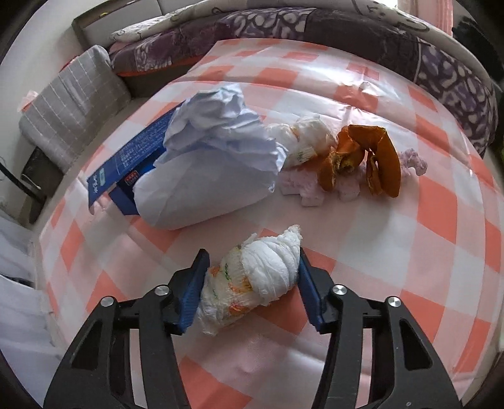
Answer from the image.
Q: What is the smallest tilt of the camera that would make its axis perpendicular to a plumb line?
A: 61 degrees
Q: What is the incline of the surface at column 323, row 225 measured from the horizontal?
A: 0 degrees
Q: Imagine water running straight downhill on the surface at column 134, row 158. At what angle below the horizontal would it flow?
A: 2 degrees
